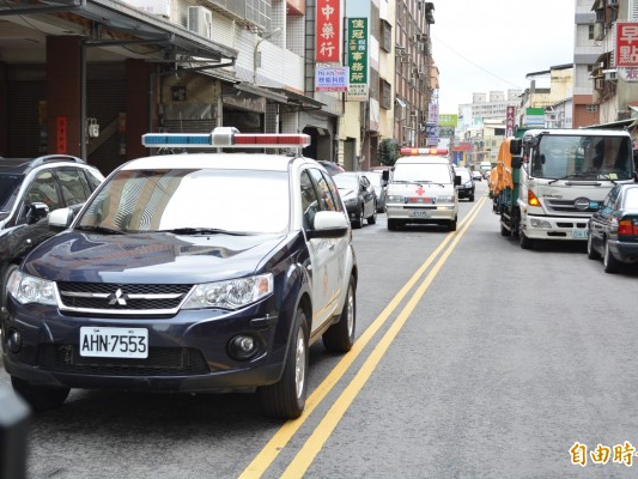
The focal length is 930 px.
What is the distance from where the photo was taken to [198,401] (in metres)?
6.22

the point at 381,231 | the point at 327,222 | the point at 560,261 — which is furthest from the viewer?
the point at 381,231

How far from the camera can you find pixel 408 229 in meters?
26.4

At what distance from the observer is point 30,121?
2541 centimetres

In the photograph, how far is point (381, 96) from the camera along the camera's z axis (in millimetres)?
64634

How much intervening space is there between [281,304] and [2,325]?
1.70 meters

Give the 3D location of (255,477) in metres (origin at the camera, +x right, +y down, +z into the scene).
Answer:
(-0.32, 1.19, 4.66)

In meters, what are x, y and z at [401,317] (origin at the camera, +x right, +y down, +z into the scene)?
(0.91, 0.86, 10.20)

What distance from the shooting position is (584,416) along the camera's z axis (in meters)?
5.96

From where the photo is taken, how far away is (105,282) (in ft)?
16.9

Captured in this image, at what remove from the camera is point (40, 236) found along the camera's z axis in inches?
388

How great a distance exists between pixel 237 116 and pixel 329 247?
83.3 ft

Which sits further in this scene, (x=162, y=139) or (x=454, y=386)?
(x=162, y=139)

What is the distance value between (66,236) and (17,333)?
1.06 metres

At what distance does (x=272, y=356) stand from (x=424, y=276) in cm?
932

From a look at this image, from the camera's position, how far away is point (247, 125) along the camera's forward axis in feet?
105

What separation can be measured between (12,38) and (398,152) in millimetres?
46365

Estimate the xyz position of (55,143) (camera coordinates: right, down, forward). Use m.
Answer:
(-5.81, -2.13, 20.46)

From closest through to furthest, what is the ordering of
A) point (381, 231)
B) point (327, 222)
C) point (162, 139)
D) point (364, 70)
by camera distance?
point (327, 222) < point (162, 139) < point (381, 231) < point (364, 70)

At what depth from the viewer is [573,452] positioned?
5.16 m

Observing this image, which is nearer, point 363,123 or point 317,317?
point 317,317

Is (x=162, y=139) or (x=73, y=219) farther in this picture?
(x=162, y=139)

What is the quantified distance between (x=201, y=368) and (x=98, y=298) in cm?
69
